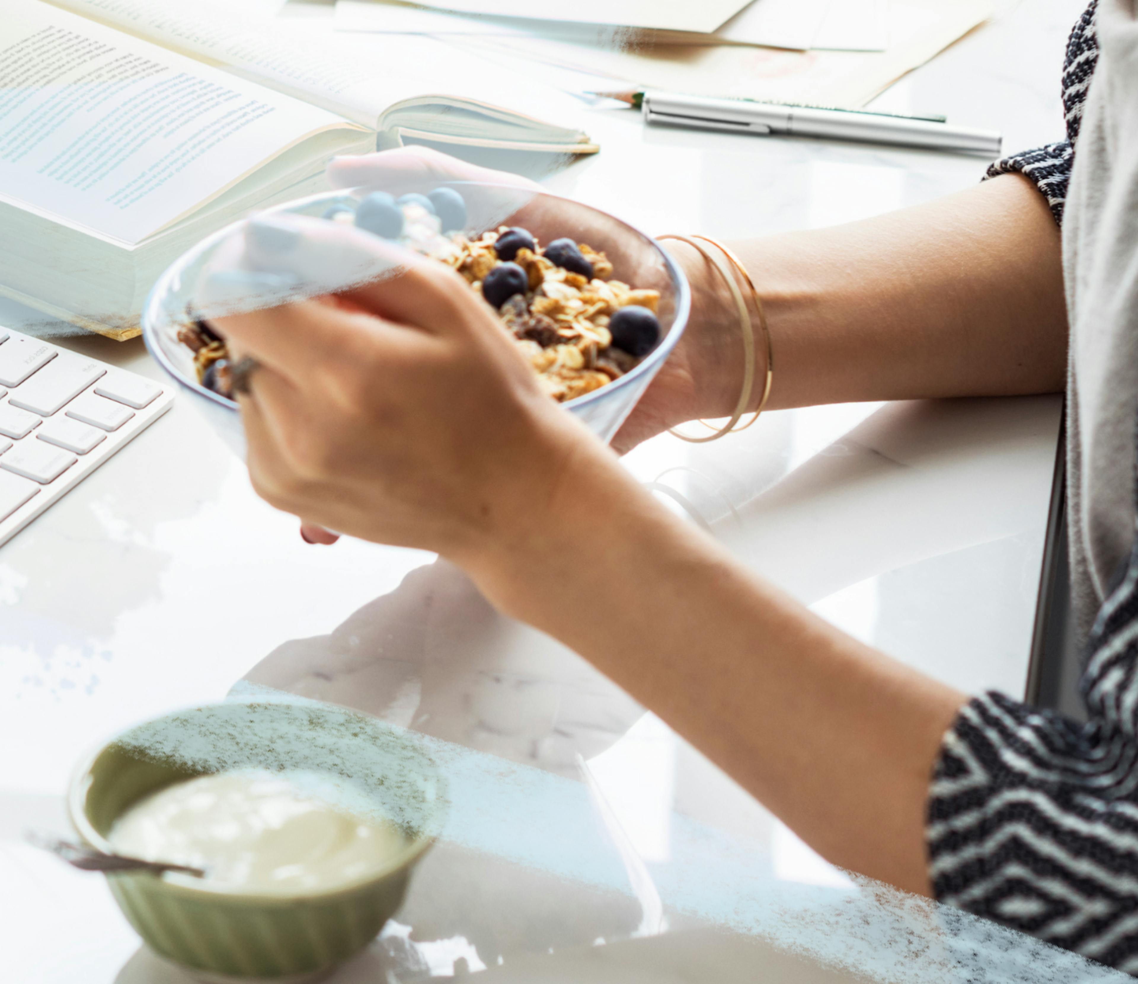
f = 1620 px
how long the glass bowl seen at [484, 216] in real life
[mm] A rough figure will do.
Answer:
around 163 millimetres
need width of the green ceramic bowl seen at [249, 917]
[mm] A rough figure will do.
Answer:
around 95 millimetres
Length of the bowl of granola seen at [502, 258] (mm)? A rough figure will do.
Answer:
around 159 millimetres
